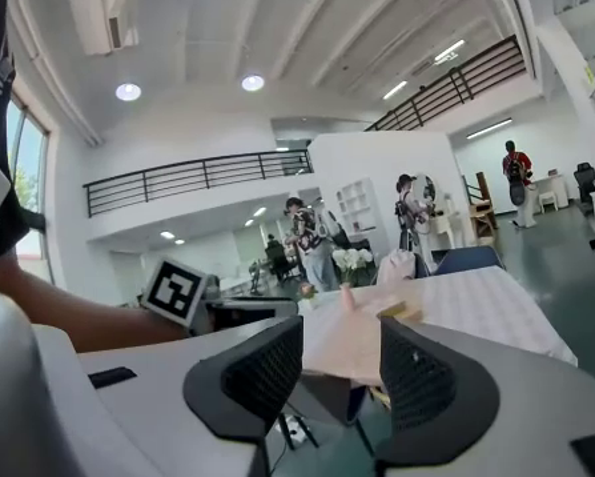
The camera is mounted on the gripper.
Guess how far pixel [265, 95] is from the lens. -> ~5.37 metres.
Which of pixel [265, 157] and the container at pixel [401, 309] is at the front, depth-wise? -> The container at pixel [401, 309].
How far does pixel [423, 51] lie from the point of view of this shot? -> ~3.94 metres.
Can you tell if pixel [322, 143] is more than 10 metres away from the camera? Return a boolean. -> False
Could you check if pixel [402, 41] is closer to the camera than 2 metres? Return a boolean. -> False
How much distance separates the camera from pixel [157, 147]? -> ~4.51 metres.
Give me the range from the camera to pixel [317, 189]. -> ~5.77 metres.
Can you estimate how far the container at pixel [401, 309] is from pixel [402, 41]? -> ~7.08 metres.
